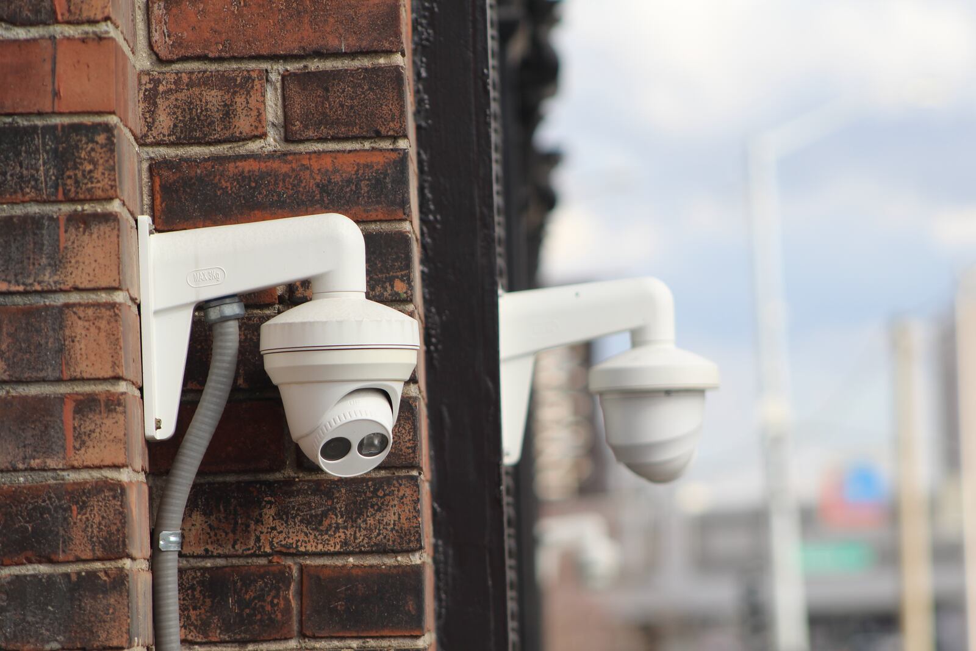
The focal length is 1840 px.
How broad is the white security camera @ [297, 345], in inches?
8.7 inches
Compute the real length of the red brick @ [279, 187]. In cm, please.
21.1 centimetres
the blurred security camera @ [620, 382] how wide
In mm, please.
217 millimetres
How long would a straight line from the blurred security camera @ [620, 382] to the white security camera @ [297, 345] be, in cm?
36.8 centimetres
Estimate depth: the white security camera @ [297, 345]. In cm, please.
138.9 centimetres
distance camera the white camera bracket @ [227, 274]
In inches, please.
57.1 inches
